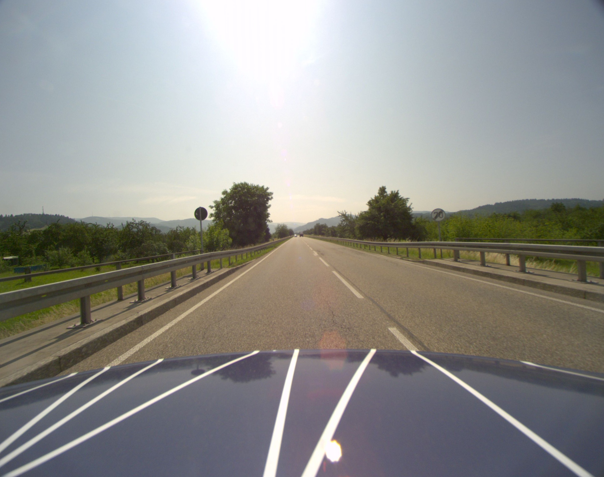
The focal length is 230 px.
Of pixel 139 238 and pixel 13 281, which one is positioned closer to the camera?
pixel 13 281

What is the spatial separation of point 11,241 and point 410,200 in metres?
74.0

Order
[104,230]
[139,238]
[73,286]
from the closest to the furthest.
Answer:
[73,286], [139,238], [104,230]

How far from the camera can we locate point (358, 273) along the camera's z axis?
9.98 metres

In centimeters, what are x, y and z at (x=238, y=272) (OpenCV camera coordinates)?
(-304, 164, 1084)

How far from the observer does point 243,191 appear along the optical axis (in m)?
32.1

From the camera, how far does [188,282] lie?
7.89m

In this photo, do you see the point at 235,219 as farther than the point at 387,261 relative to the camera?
Yes

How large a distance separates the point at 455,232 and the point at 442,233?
371 cm

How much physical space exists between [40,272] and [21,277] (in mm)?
4289

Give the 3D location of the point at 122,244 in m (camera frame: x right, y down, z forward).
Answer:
(-38.01, 1.33, 47.21)

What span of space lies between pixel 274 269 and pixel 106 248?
54.4 m

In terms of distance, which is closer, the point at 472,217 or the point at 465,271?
the point at 465,271

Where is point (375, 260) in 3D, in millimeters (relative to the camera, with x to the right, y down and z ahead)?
(4652, 1403, 14370)

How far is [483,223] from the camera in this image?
117 feet

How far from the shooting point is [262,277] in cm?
934

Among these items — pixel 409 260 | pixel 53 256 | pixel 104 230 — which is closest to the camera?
pixel 409 260

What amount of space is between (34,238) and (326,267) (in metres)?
62.9

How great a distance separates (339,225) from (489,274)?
3354 centimetres

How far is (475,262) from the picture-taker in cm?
1057

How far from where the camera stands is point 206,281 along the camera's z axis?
7853 millimetres

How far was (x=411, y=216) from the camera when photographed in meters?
28.1

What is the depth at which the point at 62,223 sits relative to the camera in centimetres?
5190
